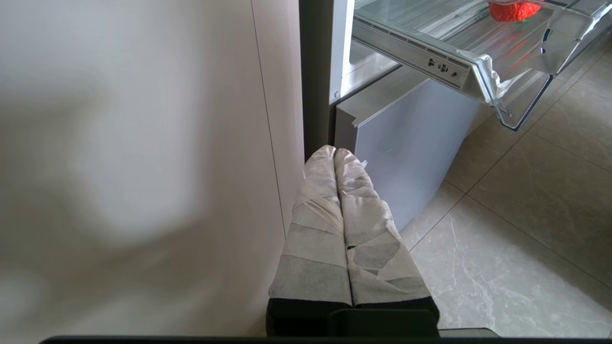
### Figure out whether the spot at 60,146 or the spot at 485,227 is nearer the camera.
spot at 60,146

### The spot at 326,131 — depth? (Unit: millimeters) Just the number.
540

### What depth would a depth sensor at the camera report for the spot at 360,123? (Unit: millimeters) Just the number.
469

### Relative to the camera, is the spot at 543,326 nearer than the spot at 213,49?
no

